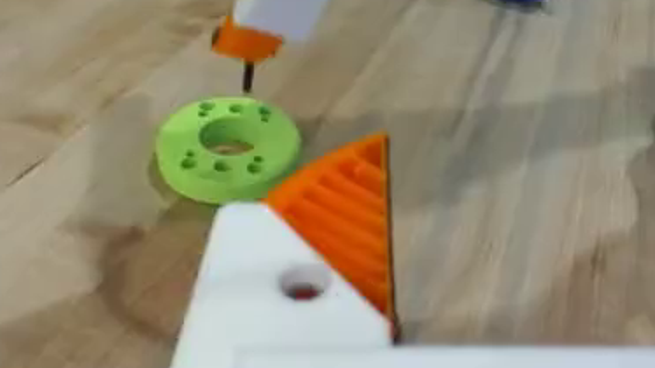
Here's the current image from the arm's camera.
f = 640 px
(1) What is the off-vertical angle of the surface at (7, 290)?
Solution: Approximately 90 degrees
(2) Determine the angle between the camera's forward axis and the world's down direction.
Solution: Approximately 47 degrees
